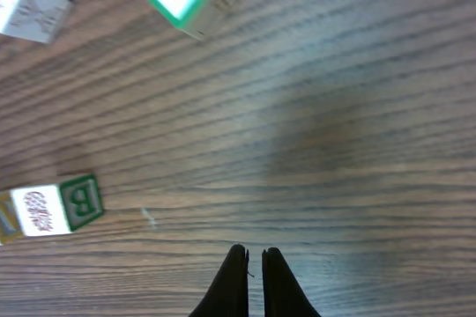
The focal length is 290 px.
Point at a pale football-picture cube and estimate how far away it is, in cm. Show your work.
Location: (58, 206)
Endpoints: (52, 183), (65, 233)
Size in pixels = sqrt((65 - 52)**2 + (233 - 183)**2) = 52 px
Physical size ~ 3.0 cm
Distance from the camera = focal length * physical size / size in pixels = 290 * 3.0 / 52 = 16.7 cm
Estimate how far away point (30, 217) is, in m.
0.163
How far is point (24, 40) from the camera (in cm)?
17.5
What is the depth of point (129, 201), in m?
0.185
